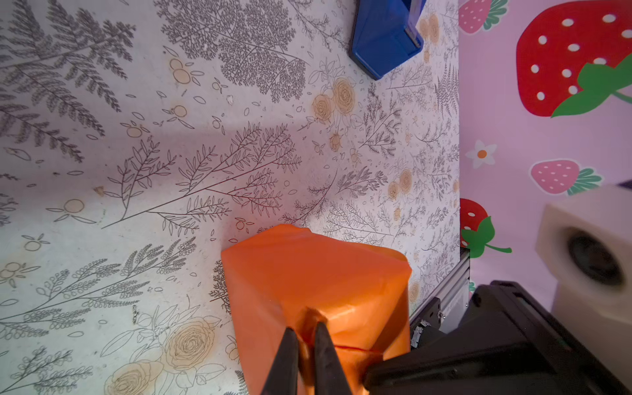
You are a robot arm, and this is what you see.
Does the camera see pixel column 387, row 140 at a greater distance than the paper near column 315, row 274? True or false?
True

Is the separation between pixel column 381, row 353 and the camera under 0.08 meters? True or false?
False

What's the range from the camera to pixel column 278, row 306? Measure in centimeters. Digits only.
10.4

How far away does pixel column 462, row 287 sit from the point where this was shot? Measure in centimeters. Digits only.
56.0

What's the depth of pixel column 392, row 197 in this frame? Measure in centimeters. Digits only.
34.4

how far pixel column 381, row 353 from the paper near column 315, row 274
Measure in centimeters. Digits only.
5.2

